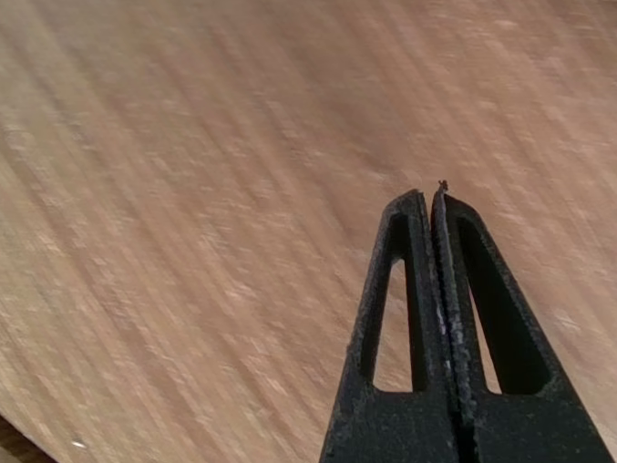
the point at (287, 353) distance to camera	0.15 metres.
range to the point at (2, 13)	0.17 metres.
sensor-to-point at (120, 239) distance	0.16 metres.
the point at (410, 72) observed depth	0.14 metres.
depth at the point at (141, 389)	0.15 metres.
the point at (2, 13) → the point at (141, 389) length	0.11 metres.
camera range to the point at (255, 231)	0.15 metres.
